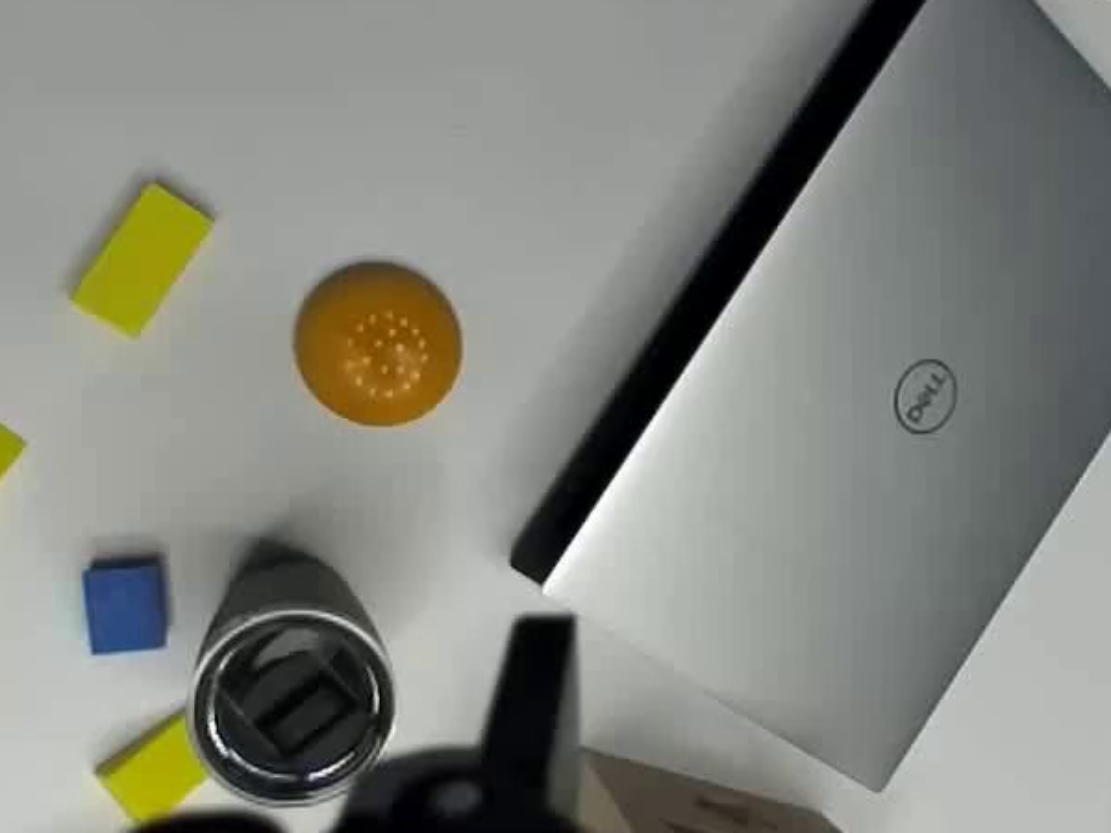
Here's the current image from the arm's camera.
(1) Is the breadth of the orange-yellow dotted ball smaller than 9 centimetres? Yes or no?
Solution: Yes.
